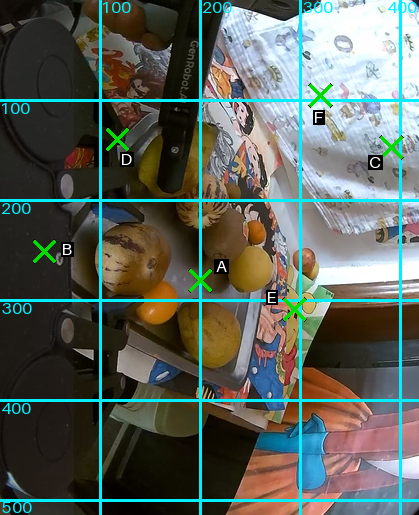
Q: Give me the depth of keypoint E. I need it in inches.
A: Keypoint E sits about 23.0 in away.
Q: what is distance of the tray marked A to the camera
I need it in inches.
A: I'd estimate 10.4 in.
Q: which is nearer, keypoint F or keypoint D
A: That would be keypoint D.
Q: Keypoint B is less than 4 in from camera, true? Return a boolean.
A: True
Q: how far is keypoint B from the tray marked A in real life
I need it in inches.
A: I'd say 8.6 in.
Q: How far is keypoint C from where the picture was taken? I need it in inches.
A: Around 13.7 in.
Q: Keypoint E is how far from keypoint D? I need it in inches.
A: About 23.2 in.
